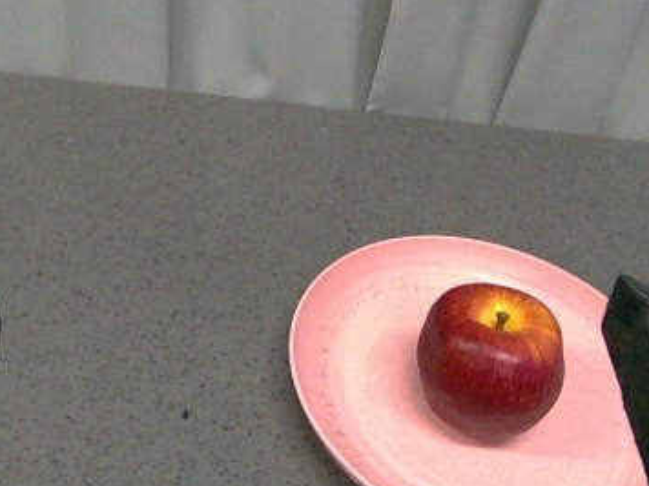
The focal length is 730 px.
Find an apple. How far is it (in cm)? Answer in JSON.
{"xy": [489, 339], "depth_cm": 37.3}
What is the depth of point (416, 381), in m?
0.435
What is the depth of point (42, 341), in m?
0.454
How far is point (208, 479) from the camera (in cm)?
38.0
